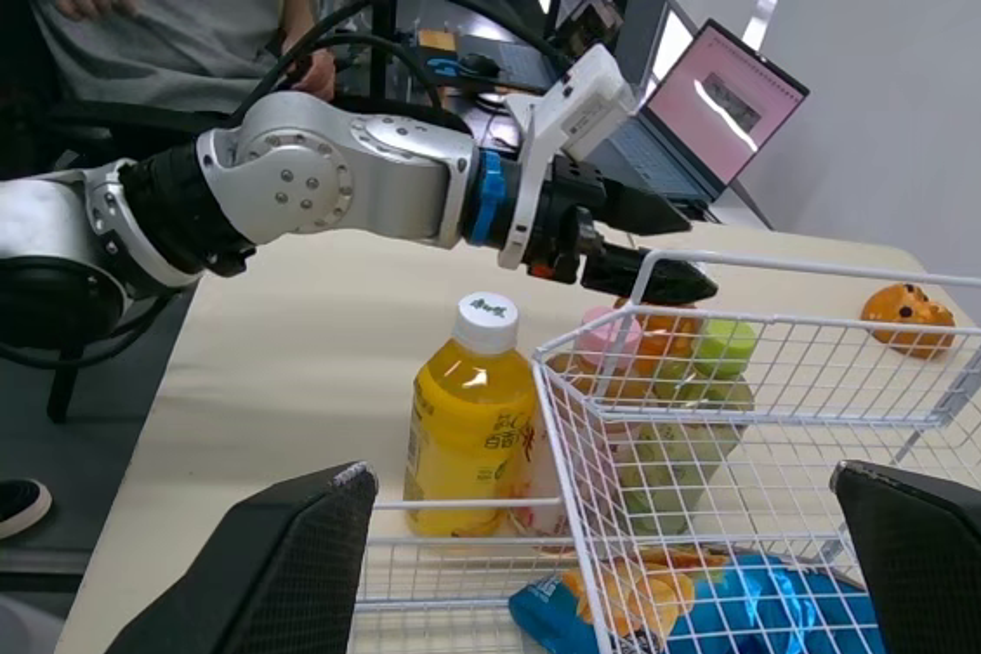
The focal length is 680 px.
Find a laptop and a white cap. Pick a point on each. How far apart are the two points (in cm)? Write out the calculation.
Laptop: pixel (723, 99), depth ≈ 99.4 cm
White cap: pixel (483, 330), depth ≈ 29.7 cm
Difference in the image plane ≈ 51.0 cm
Depth difference = 99.4 - 29.7 = 69.7 cm
Distance = √(difference in the image plane² + depth difference²) = √(51.0² + 69.7²) = 86.4 cm
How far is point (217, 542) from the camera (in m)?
0.068
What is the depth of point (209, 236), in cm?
31.6
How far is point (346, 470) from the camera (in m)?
0.091
